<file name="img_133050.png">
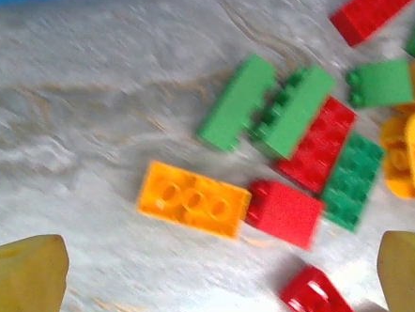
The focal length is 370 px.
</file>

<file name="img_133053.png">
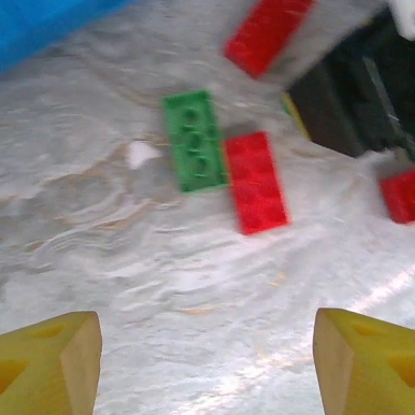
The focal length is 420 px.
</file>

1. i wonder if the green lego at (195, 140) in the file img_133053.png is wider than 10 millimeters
Yep.
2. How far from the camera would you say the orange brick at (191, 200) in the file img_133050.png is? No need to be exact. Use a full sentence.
The range from the camera to the orange brick at (191, 200) in the file img_133050.png is 227 millimeters.
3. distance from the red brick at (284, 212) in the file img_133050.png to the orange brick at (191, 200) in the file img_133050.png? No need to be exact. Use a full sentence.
The real-world distance between the red brick at (284, 212) in the file img_133050.png and the orange brick at (191, 200) in the file img_133050.png is approximately 58 millimeters.
